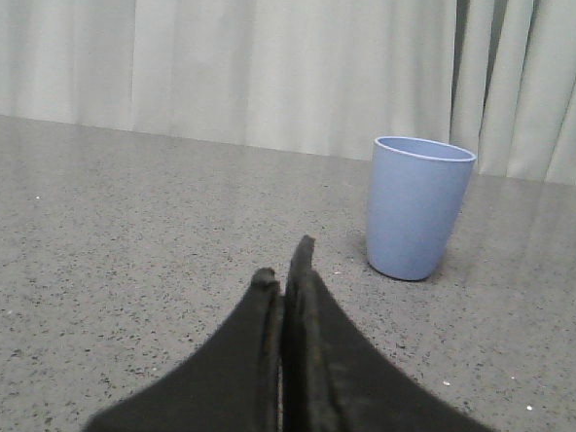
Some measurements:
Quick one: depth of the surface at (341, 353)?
Its depth is about 0.080 metres.

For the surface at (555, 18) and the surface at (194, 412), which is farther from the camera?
the surface at (555, 18)

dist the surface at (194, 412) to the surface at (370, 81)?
About 0.745 metres.

